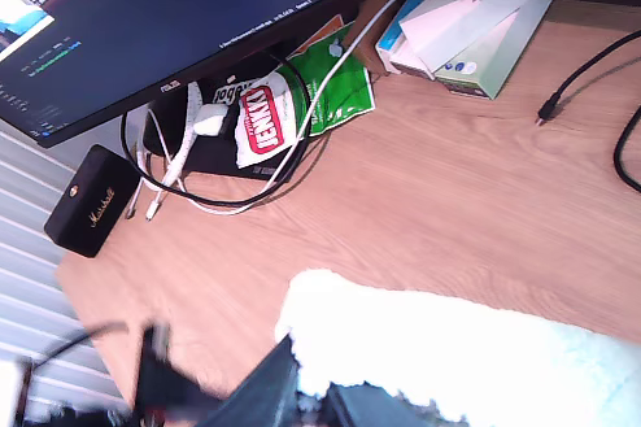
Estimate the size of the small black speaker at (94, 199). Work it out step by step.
True span ~ 15.8 cm
Edge pixels: (66, 248), (120, 156)
Apparent span = sqrt((120 - 66)**2 + (248 - 156)**2) = 107 px
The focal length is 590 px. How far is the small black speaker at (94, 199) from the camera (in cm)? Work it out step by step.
Distance from the camera = focal length * true span / apparent span = 590 * 15.8 / 107 = 87.1 cm
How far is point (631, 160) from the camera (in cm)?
40.6
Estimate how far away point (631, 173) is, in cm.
40.2
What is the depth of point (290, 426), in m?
0.10
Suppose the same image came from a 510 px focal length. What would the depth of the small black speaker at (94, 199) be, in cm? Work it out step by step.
Distance from the camera = focal length * true span / apparent span = 510 * 15.8 / 107 = 75.3 cm
